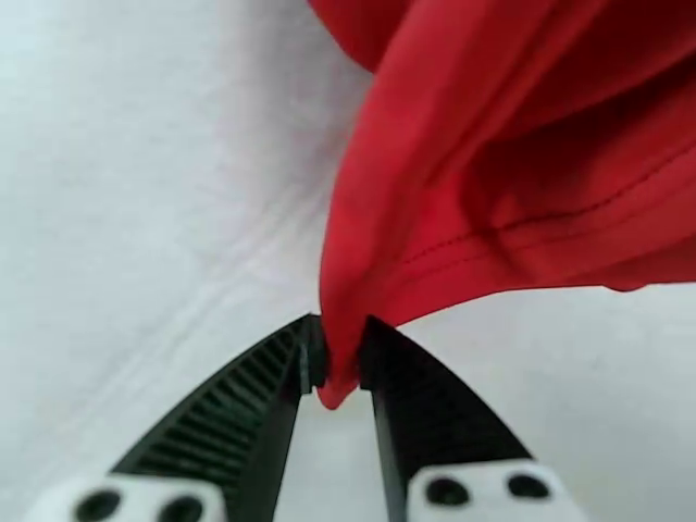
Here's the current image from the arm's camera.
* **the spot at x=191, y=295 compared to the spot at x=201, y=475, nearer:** spot at x=201, y=475
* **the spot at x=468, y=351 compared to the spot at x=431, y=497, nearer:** spot at x=431, y=497
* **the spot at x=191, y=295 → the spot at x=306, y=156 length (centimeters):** 6
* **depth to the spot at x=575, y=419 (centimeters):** 15
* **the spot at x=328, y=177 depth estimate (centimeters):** 14
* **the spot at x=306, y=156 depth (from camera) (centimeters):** 14
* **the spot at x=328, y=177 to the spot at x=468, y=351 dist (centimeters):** 7
